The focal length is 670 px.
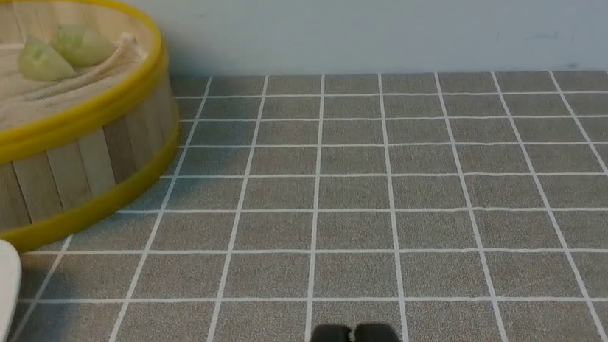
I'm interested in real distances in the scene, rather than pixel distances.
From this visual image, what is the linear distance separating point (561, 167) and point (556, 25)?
17.2 centimetres

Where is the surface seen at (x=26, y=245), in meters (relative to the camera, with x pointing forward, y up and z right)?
(0.375, -0.041, -0.152)

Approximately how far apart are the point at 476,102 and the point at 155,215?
0.882ft

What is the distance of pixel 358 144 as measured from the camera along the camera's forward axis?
1.568ft

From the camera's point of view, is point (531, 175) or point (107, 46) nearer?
point (531, 175)

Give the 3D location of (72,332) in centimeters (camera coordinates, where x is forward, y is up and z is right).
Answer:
(32.5, -7.8, -11.2)

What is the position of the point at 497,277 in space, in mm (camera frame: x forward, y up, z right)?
(346, -56, 102)

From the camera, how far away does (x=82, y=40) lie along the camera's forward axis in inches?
21.25

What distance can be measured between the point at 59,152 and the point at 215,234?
95mm

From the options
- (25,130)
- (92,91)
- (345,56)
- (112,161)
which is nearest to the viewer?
(25,130)

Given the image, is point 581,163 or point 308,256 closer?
point 308,256

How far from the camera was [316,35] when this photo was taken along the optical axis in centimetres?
57.3

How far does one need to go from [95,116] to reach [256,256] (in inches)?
4.78

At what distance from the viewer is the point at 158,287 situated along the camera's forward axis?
0.350 m

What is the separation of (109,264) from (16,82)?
0.232m

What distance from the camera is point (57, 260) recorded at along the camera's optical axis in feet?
1.222

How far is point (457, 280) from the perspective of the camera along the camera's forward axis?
344 mm

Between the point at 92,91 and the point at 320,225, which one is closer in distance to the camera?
the point at 320,225

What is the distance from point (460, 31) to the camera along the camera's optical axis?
563mm

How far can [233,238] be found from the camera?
383 millimetres

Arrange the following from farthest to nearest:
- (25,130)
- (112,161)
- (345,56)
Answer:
(345,56) > (112,161) > (25,130)

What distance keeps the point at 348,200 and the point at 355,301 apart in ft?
0.305

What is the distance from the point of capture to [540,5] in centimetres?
54.7
